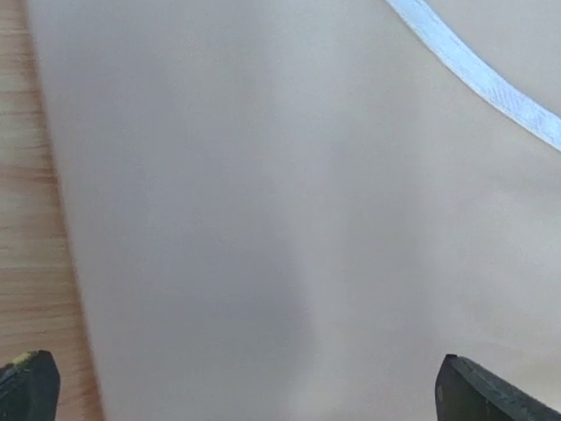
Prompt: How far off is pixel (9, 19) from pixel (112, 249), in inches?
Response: Best guess: 2.4 inches.

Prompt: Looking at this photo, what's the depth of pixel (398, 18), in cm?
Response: Close to 21.6 centimetres.

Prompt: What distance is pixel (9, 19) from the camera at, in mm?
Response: Estimated at 180 millimetres.

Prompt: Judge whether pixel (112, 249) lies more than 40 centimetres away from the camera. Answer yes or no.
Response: no

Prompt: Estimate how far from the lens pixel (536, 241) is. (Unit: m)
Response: About 0.236 metres from the camera.

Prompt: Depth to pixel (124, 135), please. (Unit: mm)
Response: Estimated at 190 millimetres.

